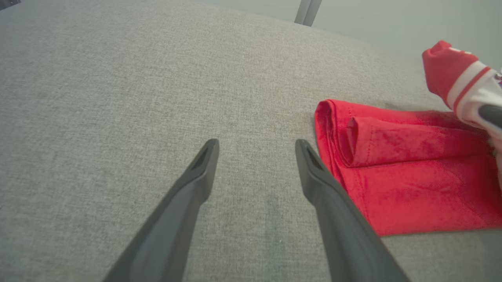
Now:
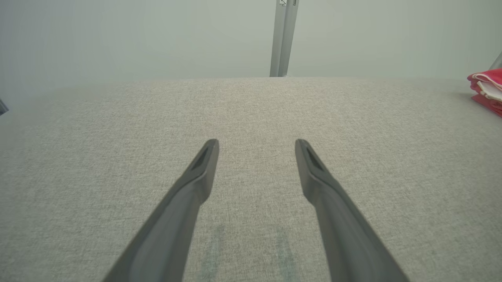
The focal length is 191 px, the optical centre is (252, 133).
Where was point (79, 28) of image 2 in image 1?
out of view
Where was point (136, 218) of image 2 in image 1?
[174, 79]
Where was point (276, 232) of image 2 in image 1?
[287, 113]
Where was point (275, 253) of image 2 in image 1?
[284, 124]
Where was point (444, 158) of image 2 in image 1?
[435, 109]
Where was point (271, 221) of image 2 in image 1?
[284, 106]
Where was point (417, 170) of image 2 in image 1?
[410, 109]
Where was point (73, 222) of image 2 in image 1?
[119, 71]
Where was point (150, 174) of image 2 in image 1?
[186, 56]
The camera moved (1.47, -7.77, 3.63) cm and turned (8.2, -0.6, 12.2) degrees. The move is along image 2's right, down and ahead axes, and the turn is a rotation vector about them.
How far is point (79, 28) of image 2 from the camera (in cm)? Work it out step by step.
Same point in image 1: out of view, so can't triangulate
Depth by eye ≈ 53.1 cm
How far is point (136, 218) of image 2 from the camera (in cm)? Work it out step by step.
Same point in image 1: (174, 79)
Lens distortion: small
Corrected for the turn = (174, 79) rotated by (-8.2, 0.6, -12.2) degrees = (172, 124)
Shift in y = 124 - 218 = -94 px
Pixels from centre = 124 - 133 = -9 px
Depth = (focal length × move down - pixels from centre × move ahead) / shift = (191 × (-7.77) - (-9) × 3.63) / (-94) = (-1484.07 - (-32.67)) / (-94) = -1451.4 / (-94) = 15.4 cm
